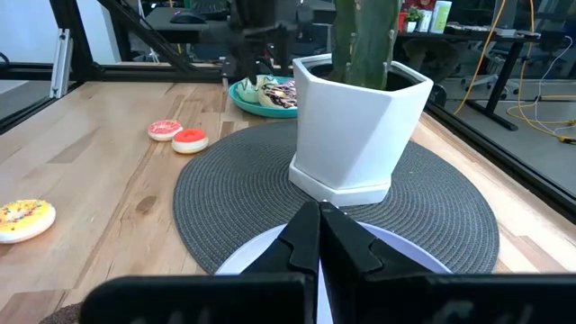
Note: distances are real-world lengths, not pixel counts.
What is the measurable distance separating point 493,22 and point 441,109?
91.38 inches

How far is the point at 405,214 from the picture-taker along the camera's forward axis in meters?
0.32

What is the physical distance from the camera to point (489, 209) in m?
0.34

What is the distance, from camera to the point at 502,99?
3.00 meters

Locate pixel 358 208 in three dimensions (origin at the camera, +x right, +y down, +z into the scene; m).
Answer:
(0.077, 0.051, 0.331)

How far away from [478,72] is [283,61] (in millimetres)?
3413

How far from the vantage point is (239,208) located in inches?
12.63

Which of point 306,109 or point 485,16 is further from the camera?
point 485,16

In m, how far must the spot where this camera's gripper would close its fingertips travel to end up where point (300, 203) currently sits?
0.23

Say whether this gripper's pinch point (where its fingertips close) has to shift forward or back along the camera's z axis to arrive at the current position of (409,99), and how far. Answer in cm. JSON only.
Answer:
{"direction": "forward", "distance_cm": 15.3}

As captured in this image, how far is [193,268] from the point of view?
25.2 centimetres

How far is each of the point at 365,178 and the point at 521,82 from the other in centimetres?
379.3

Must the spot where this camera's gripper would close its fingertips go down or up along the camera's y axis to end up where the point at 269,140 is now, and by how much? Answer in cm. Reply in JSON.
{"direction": "up", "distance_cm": 5.4}

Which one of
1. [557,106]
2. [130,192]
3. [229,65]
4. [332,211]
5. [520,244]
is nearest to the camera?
[332,211]

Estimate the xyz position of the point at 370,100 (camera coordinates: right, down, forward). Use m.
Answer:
(0.070, -0.055, 0.257)

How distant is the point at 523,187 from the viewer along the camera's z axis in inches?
15.07

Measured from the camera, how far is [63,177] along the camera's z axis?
35.3 centimetres

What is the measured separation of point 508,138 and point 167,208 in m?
2.69

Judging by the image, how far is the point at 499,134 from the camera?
2309 mm

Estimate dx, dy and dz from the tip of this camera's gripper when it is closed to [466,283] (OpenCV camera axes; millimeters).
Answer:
(11, -4, -74)

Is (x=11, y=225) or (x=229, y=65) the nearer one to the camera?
(x=11, y=225)

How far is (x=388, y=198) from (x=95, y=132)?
1.470ft

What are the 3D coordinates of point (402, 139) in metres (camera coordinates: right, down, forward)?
(0.114, -0.024, 0.298)

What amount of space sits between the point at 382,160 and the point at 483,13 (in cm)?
298.3

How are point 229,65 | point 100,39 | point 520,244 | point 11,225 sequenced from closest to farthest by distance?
point 11,225 < point 520,244 < point 229,65 < point 100,39

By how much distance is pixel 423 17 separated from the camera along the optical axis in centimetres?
208.4

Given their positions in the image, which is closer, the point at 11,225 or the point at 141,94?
the point at 11,225
